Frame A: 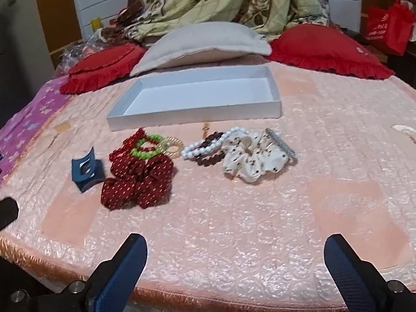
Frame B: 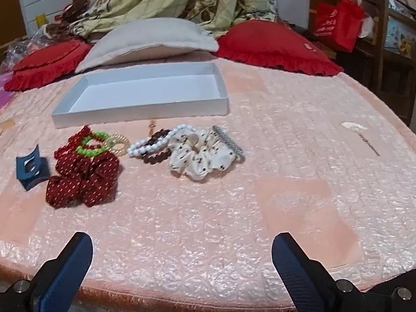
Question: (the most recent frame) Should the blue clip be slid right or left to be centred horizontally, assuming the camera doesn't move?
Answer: right

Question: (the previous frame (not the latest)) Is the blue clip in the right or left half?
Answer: left

